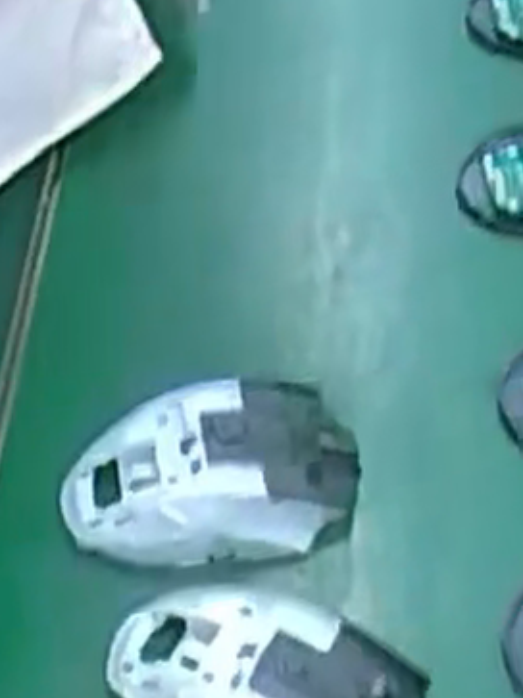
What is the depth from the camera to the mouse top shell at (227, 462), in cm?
60.6
